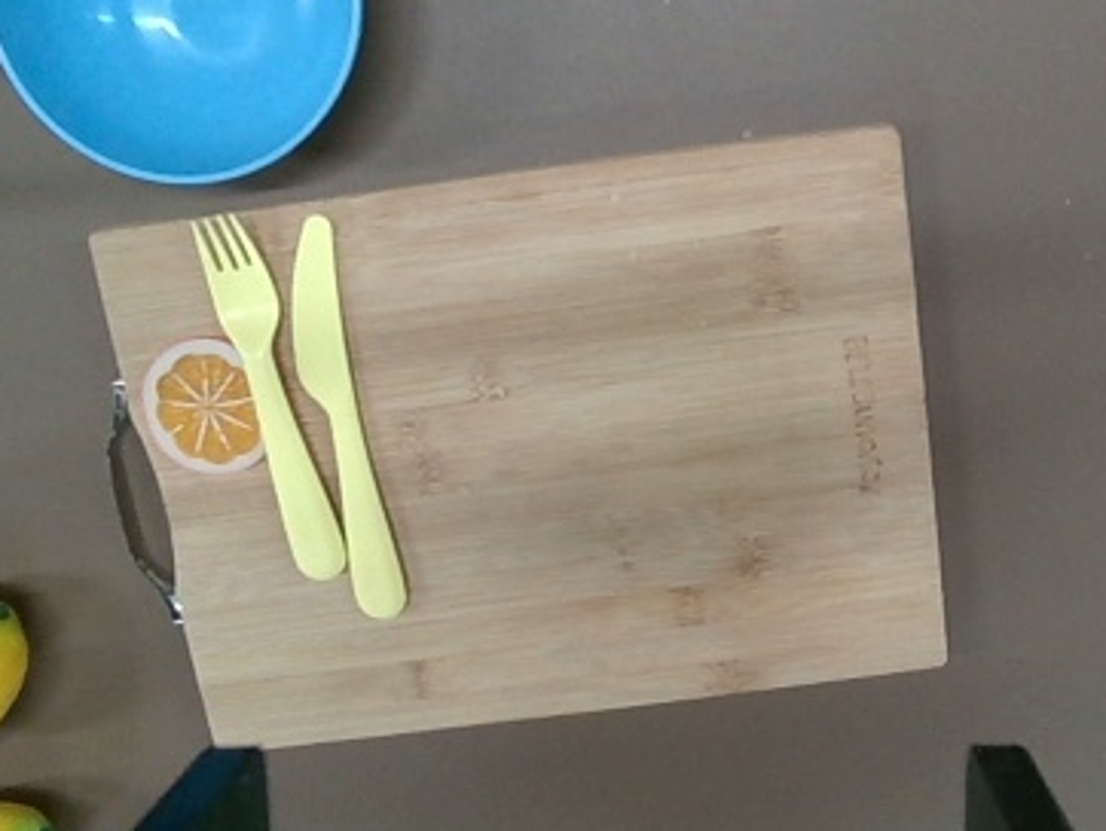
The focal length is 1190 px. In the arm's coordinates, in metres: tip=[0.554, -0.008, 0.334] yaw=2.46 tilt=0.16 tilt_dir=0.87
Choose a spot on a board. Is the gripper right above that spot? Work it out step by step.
Board: at (627, 438)
Going straight down, the gripper lands at: (670, 281)
Gap right in the image ≈ -0.019 m
Gap up in the image ≈ -0.066 m
Image right, in the arm's axes = (cos(yaw), sin(yaw)) = (cos(2.46), sin(2.46)) = (-0.777, 0.630)
Image up, in the arm's axes = (-sin(yaw), cos(yaw)) = (-0.630, -0.777)
Move = gap right × image right + gap up × image up = -0.019 × (-0.777, 0.630) + (-0.066) × (-0.630, -0.777) = (0.056, 0.039) m
New position = tip + move = (0.554, -0.008) + (0.056, 0.039) = (0.610, 0.031) m
Length of the move = √(0.056² + 0.039²) = 0.068 m
Lined up (within 0.02 m)? 0.068 ≥ 0.02, so no
